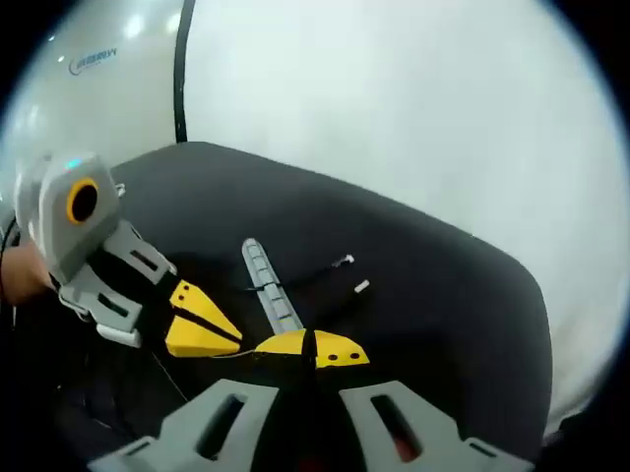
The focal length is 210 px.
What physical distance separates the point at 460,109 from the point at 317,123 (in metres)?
0.264

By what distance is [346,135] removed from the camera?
1.124 ft

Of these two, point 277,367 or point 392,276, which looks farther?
point 392,276

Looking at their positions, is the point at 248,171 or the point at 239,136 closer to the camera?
the point at 248,171

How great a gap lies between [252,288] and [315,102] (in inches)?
14.01

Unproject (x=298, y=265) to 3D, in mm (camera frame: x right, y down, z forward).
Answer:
(-13, 28, 195)

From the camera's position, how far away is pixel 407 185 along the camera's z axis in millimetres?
315

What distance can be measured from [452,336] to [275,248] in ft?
0.629

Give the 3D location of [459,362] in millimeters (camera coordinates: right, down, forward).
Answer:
(118, 101, 112)

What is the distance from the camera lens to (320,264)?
7.88 inches

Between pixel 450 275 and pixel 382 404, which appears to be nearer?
pixel 382 404

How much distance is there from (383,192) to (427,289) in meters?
0.215

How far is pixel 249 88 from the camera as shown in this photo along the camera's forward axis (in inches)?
16.61

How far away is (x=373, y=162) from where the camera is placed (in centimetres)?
33.5

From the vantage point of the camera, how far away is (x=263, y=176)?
1.245ft

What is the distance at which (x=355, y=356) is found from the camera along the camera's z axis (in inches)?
3.22

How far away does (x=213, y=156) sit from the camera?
0.491m
